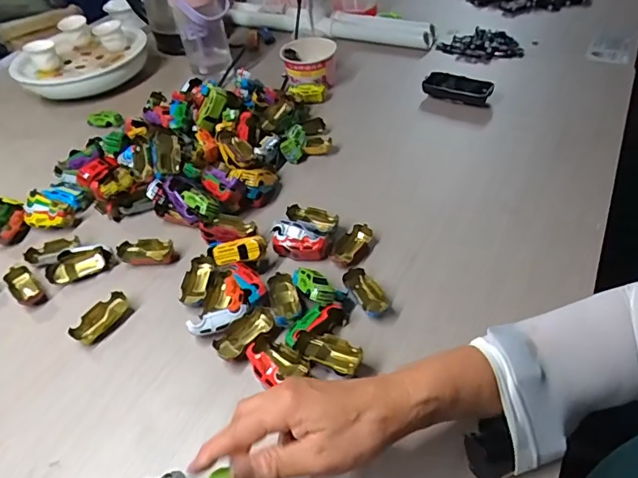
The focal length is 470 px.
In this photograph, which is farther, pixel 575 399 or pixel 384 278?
pixel 384 278

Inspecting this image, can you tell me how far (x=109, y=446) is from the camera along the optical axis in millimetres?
436

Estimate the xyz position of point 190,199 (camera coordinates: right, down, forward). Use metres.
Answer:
(-0.160, -0.049, 0.598)

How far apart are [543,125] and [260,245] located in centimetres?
46.8

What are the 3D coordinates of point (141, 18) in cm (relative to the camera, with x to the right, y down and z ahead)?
(-38.4, -47.9, 104.2)

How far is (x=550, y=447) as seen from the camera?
1.146 ft

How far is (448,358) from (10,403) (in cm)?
43.0

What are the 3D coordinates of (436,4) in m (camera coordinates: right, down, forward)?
(0.250, -0.498, 0.990)

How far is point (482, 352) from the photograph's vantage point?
360 mm

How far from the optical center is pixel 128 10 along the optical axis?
3.455 feet

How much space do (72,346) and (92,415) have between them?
9.2 centimetres

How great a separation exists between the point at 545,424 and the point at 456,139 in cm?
46.6

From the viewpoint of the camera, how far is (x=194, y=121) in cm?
71.4

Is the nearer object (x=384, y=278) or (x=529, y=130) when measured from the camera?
(x=384, y=278)

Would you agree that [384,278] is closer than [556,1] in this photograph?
Yes

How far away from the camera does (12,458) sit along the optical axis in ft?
1.432

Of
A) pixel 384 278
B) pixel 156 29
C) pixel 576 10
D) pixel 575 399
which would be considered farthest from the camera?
pixel 156 29

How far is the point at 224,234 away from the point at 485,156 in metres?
0.399

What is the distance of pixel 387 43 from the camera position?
0.883 m

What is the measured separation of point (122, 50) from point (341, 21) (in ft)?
1.427

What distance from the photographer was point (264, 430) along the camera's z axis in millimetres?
321

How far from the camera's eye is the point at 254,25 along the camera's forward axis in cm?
101.7

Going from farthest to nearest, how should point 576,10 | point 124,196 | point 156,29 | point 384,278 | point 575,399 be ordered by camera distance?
point 156,29, point 576,10, point 124,196, point 384,278, point 575,399
